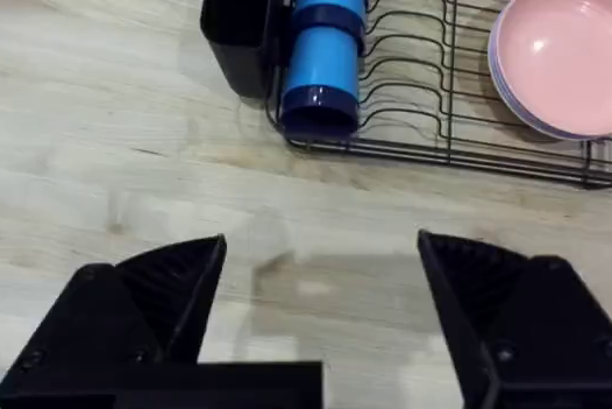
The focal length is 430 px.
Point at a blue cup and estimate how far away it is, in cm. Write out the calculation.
Location: (319, 93)
Opposite edges: (319, 26), (319, 133)
Apparent span = 133 - 26 = 107 px
True span: about 10.0 cm
Distance from the camera = focal length * true span / apparent span = 430 * 10.0 / 107 = 40.2 cm
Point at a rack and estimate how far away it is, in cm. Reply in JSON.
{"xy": [439, 121], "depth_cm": 47.7}
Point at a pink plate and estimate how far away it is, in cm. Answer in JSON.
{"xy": [578, 56], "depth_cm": 46.6}
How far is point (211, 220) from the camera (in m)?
0.439
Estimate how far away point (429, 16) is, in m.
0.502
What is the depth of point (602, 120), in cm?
44.2
